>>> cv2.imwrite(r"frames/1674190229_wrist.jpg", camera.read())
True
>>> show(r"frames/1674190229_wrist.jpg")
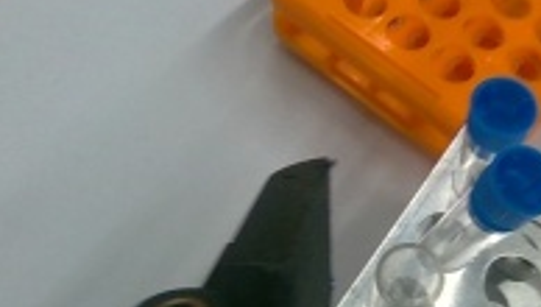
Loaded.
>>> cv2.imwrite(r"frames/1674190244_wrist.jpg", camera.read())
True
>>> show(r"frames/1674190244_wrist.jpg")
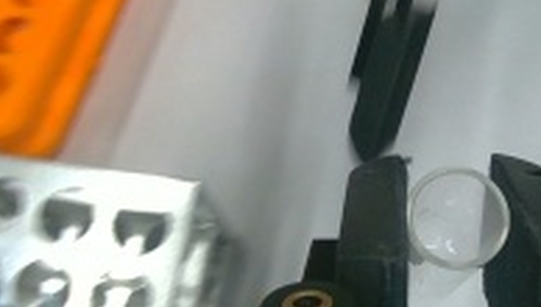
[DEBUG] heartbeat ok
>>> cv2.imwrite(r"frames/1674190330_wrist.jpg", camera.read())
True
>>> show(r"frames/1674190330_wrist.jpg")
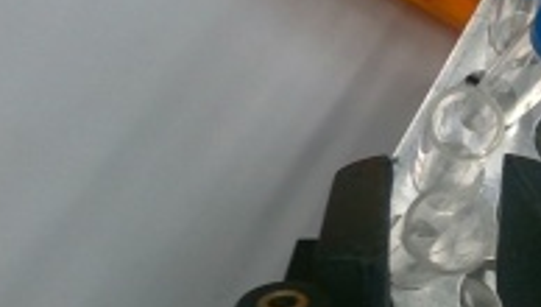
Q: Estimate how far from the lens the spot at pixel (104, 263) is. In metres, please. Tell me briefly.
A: I'd say 0.222 m.
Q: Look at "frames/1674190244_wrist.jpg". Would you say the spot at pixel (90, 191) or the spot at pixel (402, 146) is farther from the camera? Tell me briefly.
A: The more distant is the spot at pixel (402, 146).
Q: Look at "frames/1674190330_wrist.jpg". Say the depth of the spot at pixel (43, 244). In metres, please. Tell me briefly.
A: Roughly 0.226 m.
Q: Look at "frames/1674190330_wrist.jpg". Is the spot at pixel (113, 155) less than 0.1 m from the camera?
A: nope
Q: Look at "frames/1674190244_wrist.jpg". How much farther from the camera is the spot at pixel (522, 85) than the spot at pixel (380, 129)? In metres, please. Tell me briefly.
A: That's about 0.139 m.
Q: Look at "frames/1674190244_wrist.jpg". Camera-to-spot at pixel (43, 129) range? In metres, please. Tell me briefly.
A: 0.277 m or so.
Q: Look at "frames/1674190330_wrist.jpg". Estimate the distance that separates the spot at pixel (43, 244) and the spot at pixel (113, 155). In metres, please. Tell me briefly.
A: Somewhere around 0.038 m.
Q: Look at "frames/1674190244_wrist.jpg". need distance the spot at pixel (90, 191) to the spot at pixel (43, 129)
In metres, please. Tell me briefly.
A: They're about 0.080 m apart.
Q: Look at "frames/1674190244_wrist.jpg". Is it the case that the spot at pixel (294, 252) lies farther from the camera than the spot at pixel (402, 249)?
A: yep
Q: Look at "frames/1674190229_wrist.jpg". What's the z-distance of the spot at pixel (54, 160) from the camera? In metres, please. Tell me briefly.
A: 0.267 m, roughly.
